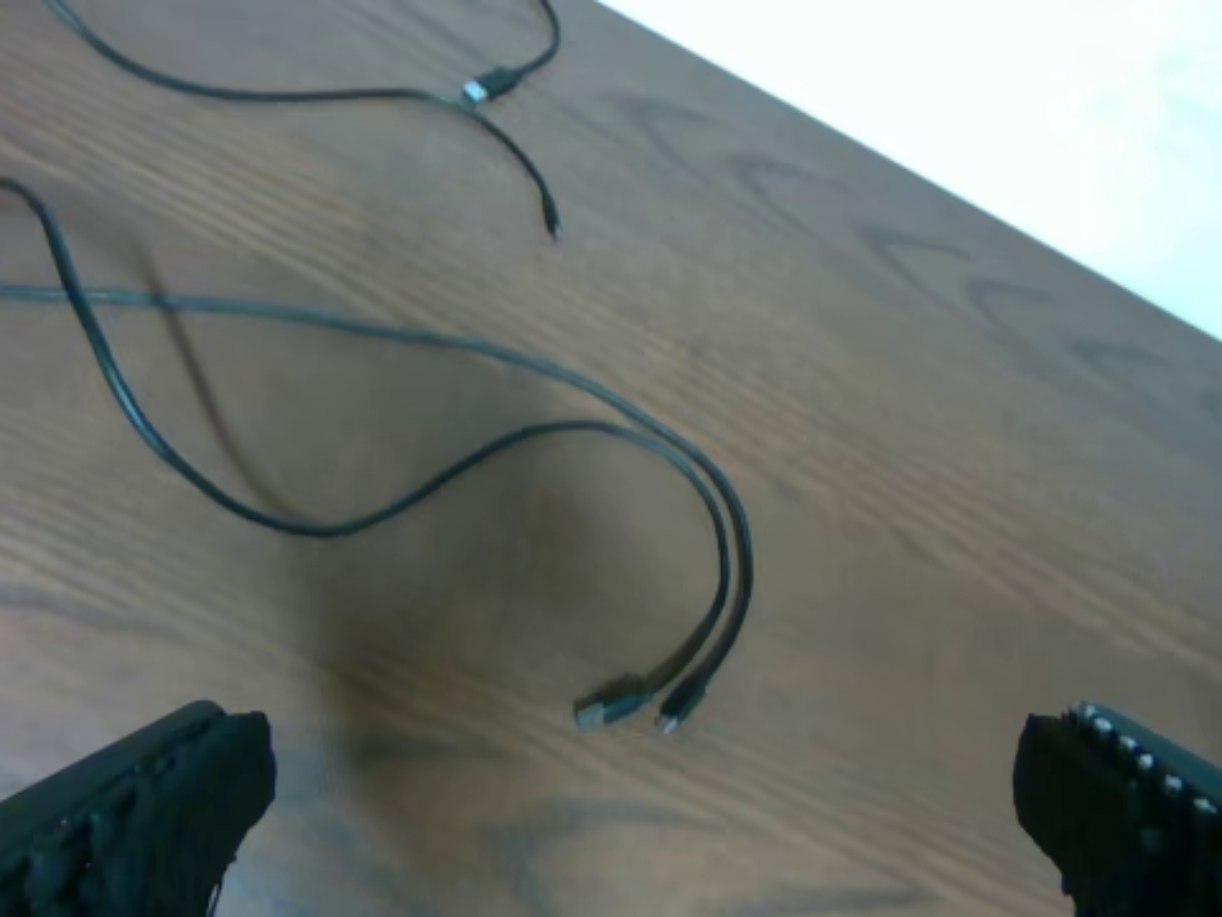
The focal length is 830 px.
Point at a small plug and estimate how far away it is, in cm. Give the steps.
Location: (619, 699)
Edges: (576, 720), (642, 687)
Span in pixels = sqrt((642 - 576)^2 + (720 - 687)^2) = 74 px
Physical span: about 3.5 cm
Depth = focal length * physical span / span in pixels = 830 * 3.5 / 74 = 39.3 cm
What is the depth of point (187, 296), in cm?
39.2
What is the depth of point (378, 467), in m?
0.390
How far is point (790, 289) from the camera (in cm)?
55.4
